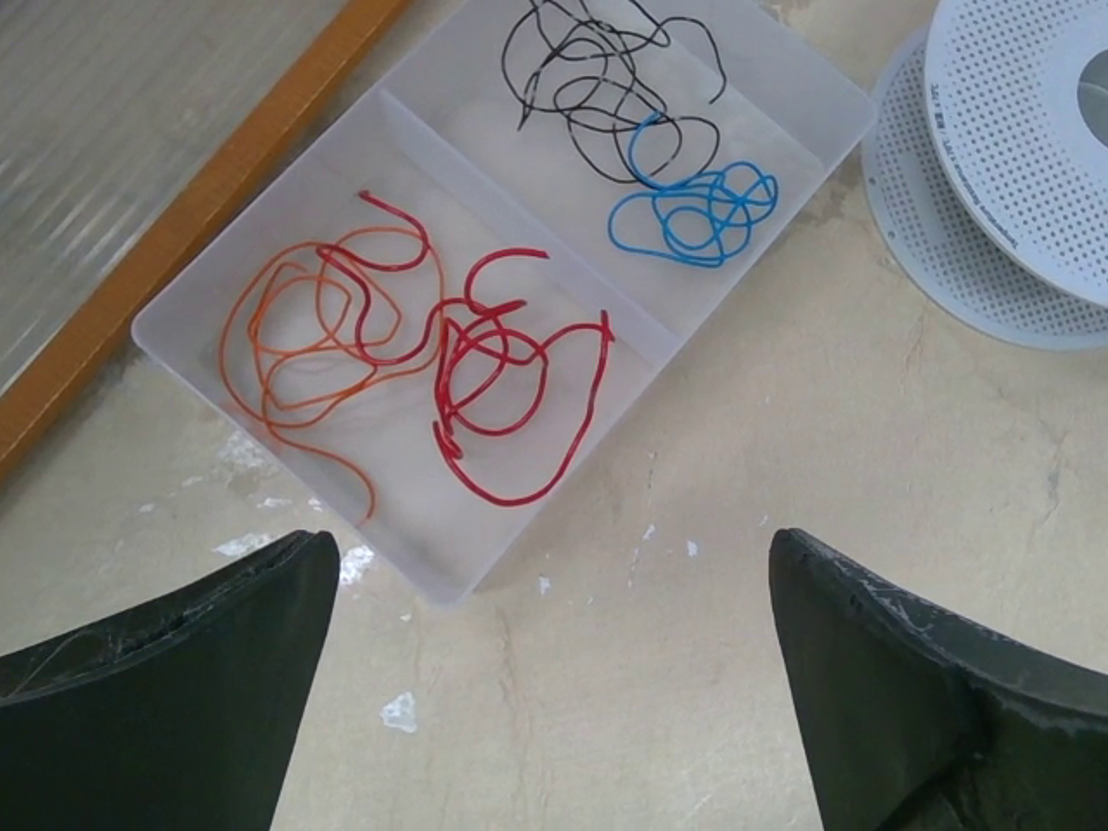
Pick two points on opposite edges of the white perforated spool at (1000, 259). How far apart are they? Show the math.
True size ~ 16.3 cm
Endpoints: (877, 105), (1072, 348)
Size in pixels = sqrt((1072 - 877)**2 + (348 - 105)**2) = 312 px
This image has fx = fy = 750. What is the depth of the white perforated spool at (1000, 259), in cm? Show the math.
Depth = focal length * true size / size in pixels = 750 * 16.3 / 312 = 39.2 cm
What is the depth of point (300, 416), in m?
0.341
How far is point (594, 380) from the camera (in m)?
0.354
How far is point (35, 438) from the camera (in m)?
0.320
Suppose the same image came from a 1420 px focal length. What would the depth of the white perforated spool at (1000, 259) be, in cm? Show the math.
Depth = focal length * true size / size in pixels = 1420 * 16.3 / 312 = 74.2 cm
